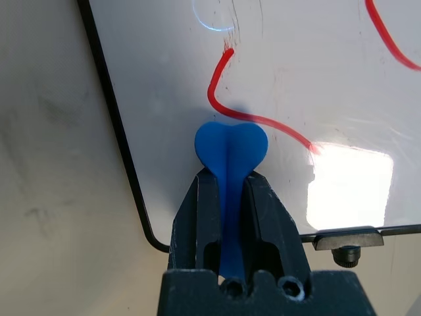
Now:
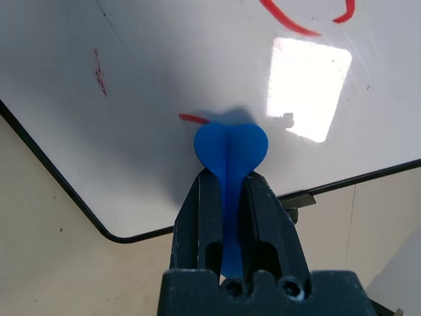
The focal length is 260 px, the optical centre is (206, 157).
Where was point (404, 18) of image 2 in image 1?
out of view
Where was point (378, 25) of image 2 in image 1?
out of view
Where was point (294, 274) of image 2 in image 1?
on the gripper
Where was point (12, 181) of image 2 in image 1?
[106, 200]
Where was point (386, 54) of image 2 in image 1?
out of view
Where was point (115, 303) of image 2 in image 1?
out of view
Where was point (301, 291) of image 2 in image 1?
on the gripper
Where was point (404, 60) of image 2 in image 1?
out of view
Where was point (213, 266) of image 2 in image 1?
on the gripper
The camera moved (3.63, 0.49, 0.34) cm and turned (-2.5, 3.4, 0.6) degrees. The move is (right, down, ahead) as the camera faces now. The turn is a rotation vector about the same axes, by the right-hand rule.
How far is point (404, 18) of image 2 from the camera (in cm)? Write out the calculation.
In image 1: out of view, so can't triangulate
Depth by eye ≈ 10.9 cm
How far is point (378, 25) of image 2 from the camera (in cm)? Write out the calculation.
In image 1: out of view, so can't triangulate
Depth by eye ≈ 11.0 cm
